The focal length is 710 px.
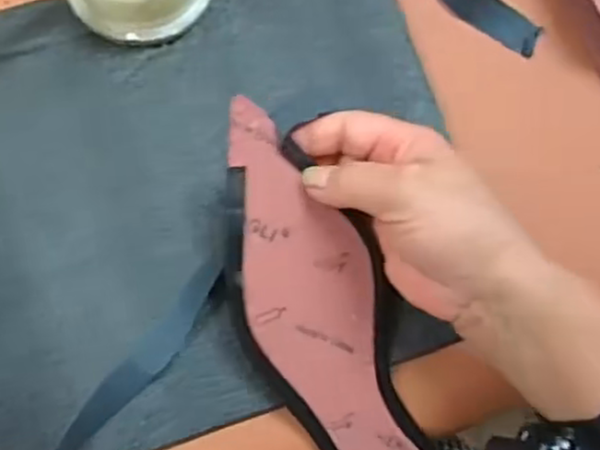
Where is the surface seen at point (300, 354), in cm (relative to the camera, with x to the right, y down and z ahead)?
(0.0, 6.5, 35.1)

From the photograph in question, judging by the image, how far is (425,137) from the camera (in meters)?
0.33

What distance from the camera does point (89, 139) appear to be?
1.263 feet

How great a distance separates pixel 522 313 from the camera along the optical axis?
0.30 meters

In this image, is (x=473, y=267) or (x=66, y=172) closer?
(x=473, y=267)

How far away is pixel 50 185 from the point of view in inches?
14.88

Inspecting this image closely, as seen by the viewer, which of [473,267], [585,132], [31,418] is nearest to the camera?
[473,267]

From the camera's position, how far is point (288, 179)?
13.24 inches

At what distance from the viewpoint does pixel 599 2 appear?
1.344ft

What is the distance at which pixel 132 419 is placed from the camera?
350 millimetres

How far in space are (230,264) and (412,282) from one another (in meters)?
0.09

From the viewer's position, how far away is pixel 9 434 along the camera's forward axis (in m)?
0.34

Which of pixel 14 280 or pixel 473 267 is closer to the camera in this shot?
pixel 473 267

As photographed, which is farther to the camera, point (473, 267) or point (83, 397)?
point (83, 397)

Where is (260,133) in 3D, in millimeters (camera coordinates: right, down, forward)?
(-18, -41, 330)

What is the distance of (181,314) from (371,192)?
4.70 inches

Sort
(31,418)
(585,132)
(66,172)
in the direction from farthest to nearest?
(585,132), (66,172), (31,418)

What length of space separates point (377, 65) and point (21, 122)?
0.19 meters

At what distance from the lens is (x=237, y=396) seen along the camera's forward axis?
360 mm

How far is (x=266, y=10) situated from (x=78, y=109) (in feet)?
0.38

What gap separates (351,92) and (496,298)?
14.9cm

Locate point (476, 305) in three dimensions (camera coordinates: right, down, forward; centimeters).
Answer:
(7.7, 3.6, 31.3)

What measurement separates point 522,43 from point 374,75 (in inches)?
3.71
